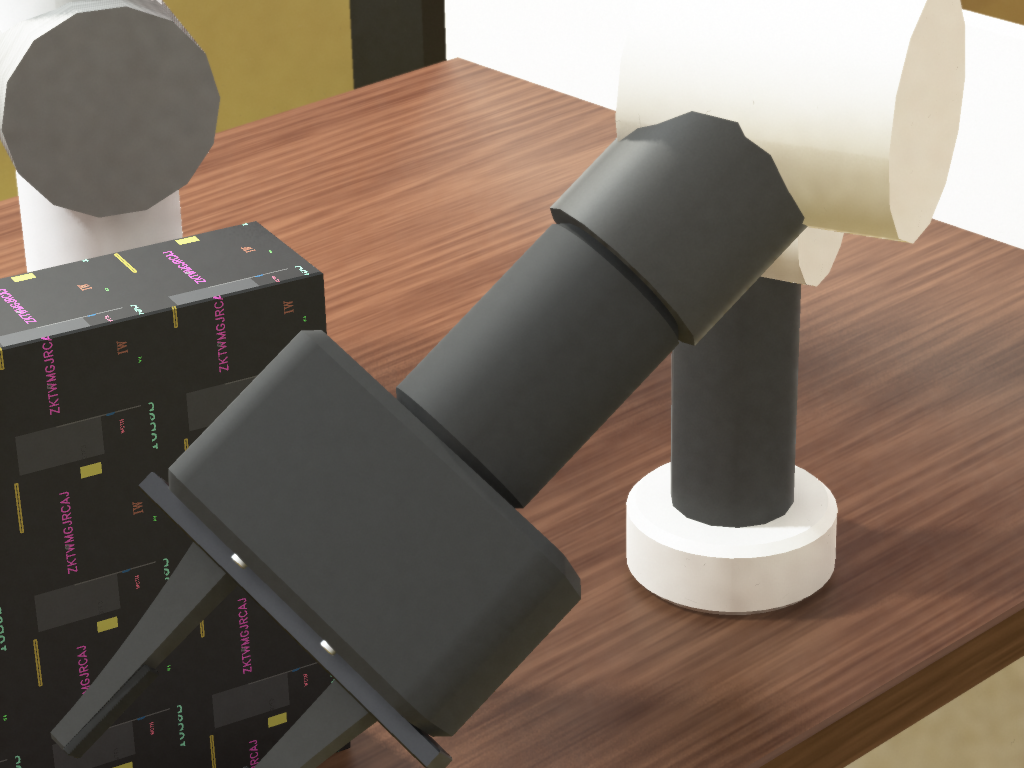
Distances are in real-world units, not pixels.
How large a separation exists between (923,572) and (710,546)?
4.30 inches

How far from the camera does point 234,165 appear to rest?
62.94 inches

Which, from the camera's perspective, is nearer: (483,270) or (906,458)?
(906,458)

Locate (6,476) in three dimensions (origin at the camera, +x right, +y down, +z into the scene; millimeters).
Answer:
(-178, 33, 888)

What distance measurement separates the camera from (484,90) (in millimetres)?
1716

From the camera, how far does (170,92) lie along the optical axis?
1.162m

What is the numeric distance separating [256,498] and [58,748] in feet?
1.030

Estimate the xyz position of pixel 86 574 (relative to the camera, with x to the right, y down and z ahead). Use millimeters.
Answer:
(-156, 70, 920)

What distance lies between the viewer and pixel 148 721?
95.9 cm

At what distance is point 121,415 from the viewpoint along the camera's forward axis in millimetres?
902

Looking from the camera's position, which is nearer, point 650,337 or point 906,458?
point 650,337

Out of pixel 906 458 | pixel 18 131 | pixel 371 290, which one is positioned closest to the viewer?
pixel 18 131

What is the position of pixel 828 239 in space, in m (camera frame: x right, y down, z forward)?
(0.133, -0.061, 1.055)

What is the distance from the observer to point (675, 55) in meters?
0.677

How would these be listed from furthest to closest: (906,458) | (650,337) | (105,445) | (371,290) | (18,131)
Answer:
(371,290)
(906,458)
(18,131)
(105,445)
(650,337)

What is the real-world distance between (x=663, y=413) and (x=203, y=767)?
1.246ft

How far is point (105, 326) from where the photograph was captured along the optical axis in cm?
88.5

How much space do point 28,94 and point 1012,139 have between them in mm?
585

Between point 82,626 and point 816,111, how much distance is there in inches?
15.42

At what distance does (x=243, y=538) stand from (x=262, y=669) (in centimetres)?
32.2

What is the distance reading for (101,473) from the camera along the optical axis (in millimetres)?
907

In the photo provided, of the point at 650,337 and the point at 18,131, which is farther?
the point at 18,131

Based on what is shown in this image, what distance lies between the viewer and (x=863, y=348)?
4.395 ft
